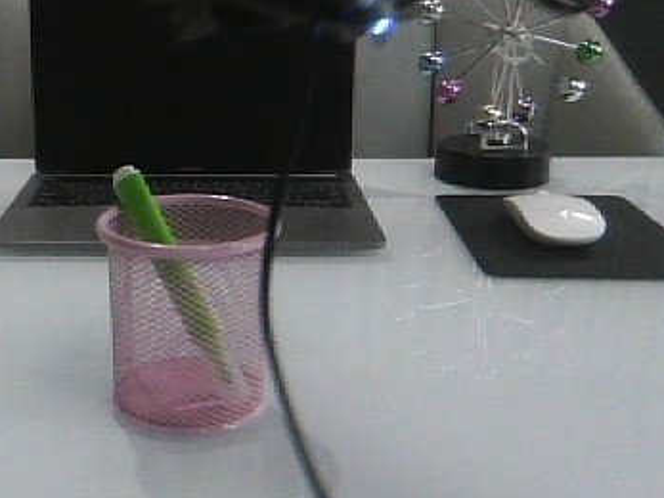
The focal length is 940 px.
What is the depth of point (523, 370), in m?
0.54
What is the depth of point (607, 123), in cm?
103.1
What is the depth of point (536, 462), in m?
0.44
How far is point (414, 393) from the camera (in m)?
0.51
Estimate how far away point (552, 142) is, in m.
1.08
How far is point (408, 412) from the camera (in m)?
0.49
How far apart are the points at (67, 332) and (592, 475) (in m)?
0.31
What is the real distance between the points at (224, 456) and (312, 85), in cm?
52.0
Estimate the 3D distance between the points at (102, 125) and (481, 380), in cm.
49.7
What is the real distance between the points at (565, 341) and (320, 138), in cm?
38.3
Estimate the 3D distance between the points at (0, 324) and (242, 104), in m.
0.39
